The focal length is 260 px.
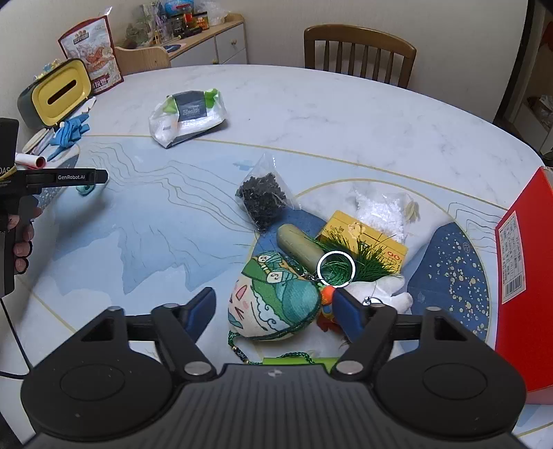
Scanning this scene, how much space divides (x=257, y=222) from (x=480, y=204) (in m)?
0.287

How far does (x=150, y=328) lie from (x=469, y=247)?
0.969ft

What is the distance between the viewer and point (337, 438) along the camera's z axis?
0.035m

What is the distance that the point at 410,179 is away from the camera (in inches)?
11.12

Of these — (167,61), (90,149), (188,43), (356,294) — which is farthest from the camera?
(188,43)

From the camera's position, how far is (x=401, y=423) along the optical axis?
36 millimetres

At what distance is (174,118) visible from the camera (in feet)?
1.049

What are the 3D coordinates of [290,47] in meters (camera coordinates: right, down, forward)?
(0.077, -0.839, 0.970)

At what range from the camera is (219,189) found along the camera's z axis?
0.922 feet

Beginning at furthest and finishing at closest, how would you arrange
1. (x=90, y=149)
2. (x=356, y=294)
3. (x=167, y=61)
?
(x=167, y=61) > (x=90, y=149) > (x=356, y=294)

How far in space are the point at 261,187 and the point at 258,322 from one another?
0.404 ft

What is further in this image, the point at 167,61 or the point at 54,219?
the point at 167,61

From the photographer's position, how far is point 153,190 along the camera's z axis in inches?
11.28

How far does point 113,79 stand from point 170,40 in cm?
34.2

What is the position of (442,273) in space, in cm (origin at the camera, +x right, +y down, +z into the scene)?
(16.4, 4.1, 21.1)

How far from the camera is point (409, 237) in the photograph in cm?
23.6

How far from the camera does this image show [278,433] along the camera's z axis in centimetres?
3.7

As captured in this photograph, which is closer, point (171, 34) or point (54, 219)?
point (54, 219)

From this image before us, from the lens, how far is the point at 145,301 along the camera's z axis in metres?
0.207

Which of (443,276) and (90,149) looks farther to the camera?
(90,149)

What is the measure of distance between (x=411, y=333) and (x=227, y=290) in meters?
0.160

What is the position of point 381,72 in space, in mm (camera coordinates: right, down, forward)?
(457, -672, 881)

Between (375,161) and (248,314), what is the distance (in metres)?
0.246
